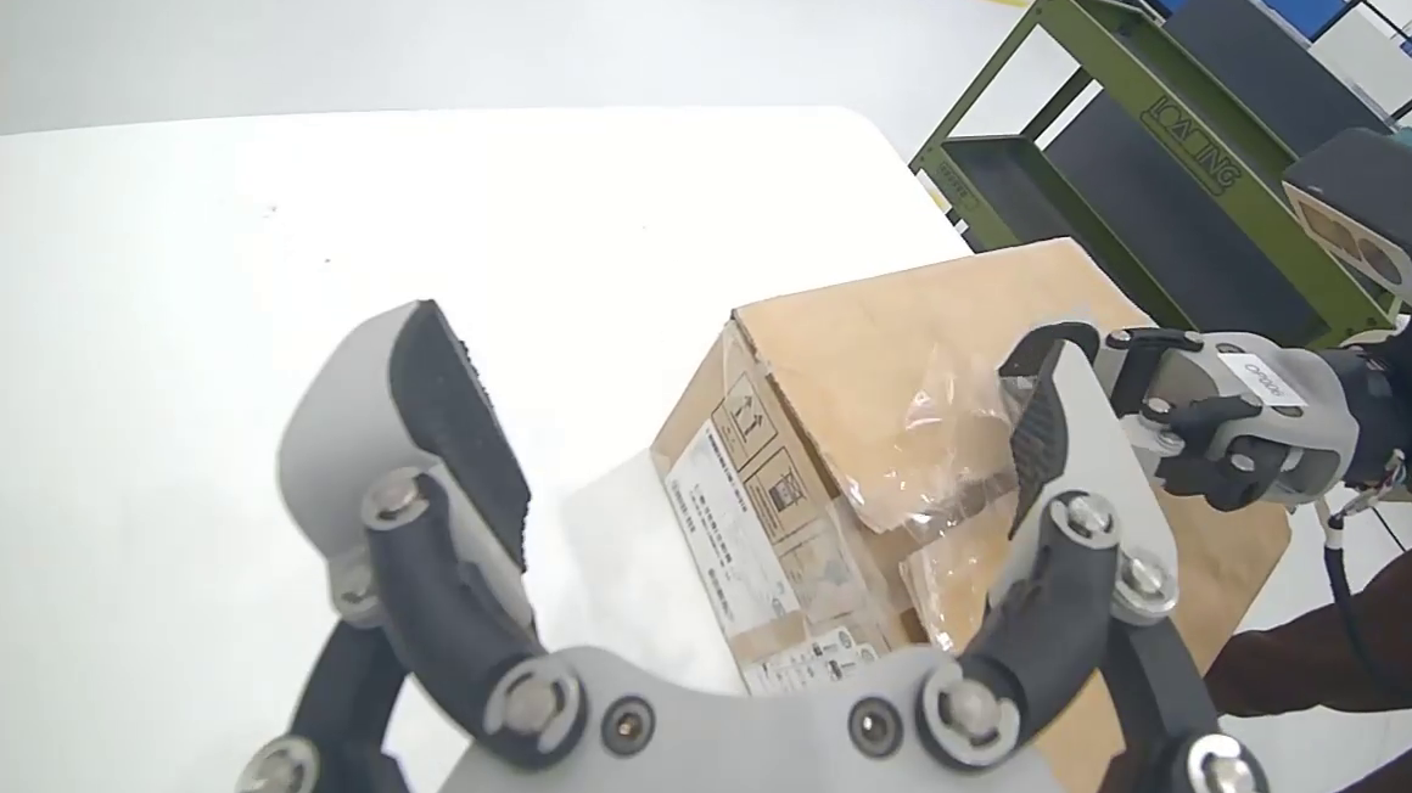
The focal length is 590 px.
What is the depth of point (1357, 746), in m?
1.318
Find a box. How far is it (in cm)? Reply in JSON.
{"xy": [835, 451], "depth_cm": 24.9}
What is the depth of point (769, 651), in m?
0.307
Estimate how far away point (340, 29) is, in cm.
132.1
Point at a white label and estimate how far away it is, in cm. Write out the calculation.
Pixel: (738, 567)
Edges: (687, 446), (763, 624)
Apparent size = √((763 - 687)² + (624 - 446)²) = 194 px
Actual size ≈ 10.4 cm
Distance from the camera = focal length · actual size / apparent size = 590 · 10.4 / 194 = 31.6 cm
